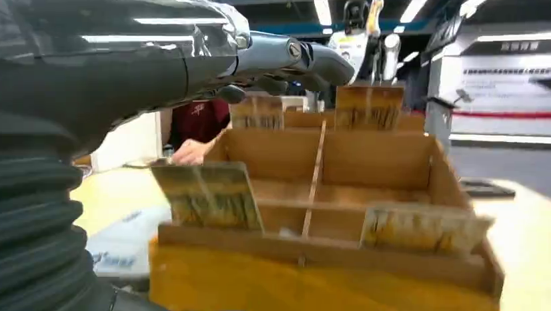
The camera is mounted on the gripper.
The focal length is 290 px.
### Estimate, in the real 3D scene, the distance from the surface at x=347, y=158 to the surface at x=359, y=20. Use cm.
around 214.9 cm

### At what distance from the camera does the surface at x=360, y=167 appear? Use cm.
around 28.0 cm

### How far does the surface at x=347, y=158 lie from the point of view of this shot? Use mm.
around 280 mm

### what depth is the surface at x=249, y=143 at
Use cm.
around 30.3 cm

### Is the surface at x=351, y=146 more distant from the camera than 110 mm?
yes

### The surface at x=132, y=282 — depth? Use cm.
around 19.8 cm

